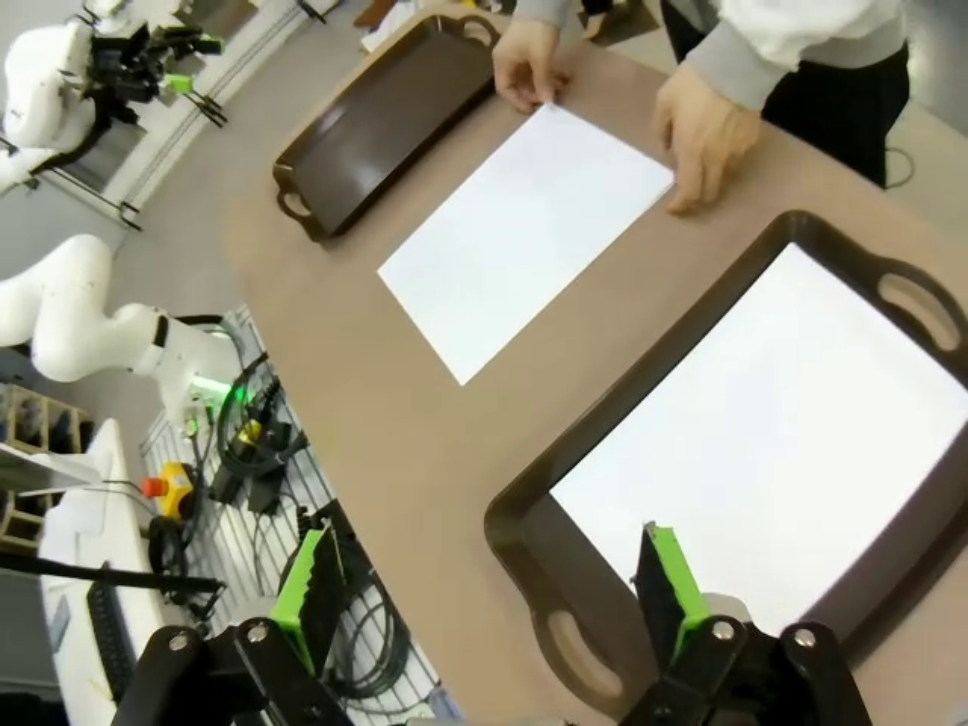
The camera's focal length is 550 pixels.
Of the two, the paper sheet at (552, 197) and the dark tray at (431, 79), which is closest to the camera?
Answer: paper sheet
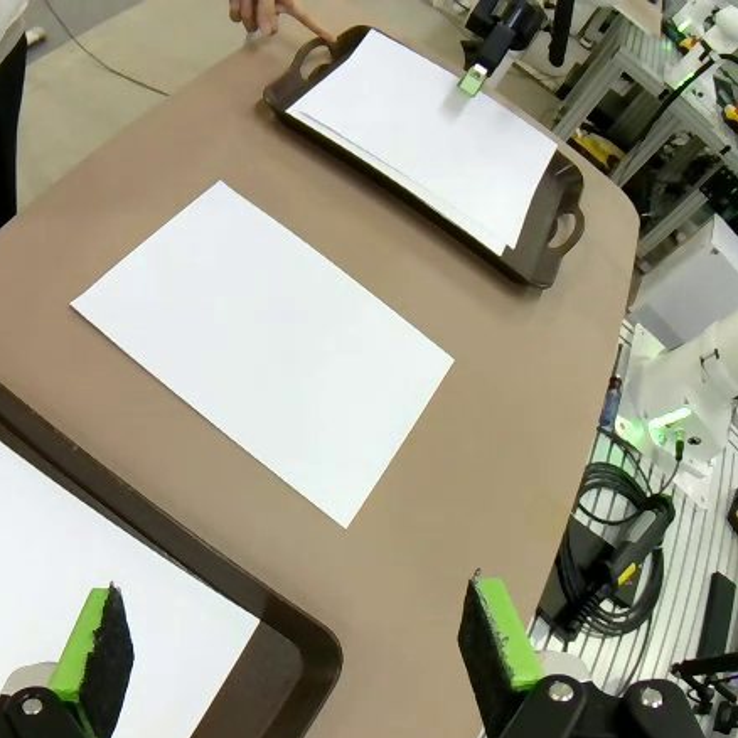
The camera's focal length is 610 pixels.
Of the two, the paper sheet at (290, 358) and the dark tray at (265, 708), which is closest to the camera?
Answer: dark tray
